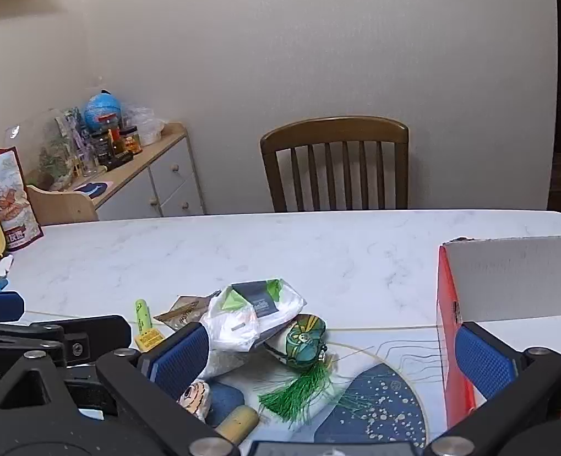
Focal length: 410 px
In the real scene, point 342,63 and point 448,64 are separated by 0.3 meters, point to point.
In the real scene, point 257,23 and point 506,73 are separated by 0.8 meters, point to point.
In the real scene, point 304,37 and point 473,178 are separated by 0.7 meters, point to point.
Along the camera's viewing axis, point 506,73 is 1.1 meters out.
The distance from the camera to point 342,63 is 1.2 meters.
